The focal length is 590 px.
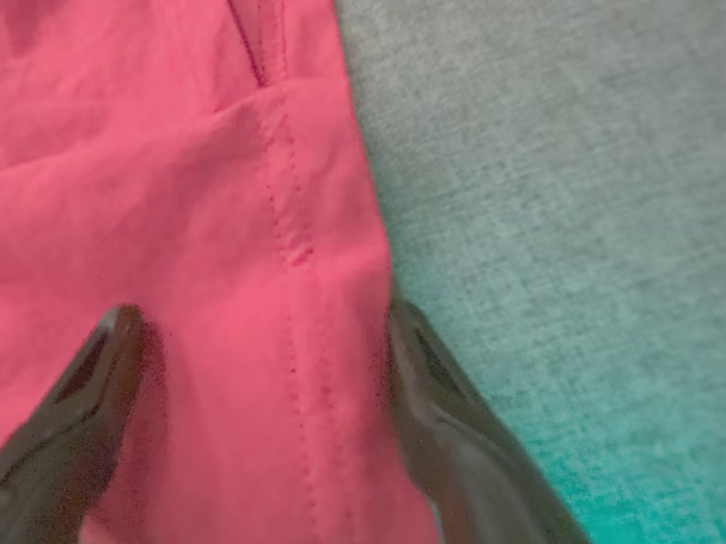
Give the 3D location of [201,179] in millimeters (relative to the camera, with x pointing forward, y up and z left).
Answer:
(103, 17, 29)

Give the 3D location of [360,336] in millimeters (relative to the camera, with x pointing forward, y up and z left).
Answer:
(96, -10, 1)

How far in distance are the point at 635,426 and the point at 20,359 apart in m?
0.101

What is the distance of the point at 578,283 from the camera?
0.328 ft

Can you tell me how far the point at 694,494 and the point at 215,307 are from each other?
0.076m

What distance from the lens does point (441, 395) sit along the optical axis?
0.283ft

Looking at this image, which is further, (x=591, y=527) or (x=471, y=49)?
(x=471, y=49)

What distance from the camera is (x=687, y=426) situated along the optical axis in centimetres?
9.2

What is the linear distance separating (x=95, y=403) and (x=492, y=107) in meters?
0.085

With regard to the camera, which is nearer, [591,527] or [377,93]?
[591,527]

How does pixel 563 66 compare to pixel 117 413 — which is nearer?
pixel 117 413

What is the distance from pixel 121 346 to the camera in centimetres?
9.1

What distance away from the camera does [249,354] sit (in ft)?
0.316

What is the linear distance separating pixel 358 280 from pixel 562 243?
3.3 centimetres

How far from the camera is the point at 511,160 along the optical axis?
0.108 m

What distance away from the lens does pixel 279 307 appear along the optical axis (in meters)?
0.098

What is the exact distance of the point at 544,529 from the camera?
0.069 meters

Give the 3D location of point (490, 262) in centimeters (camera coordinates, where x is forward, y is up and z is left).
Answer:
(10.2, 0.2, -2.0)

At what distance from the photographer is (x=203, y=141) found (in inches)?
4.09

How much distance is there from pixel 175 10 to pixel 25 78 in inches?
1.49

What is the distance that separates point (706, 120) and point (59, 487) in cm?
11.4
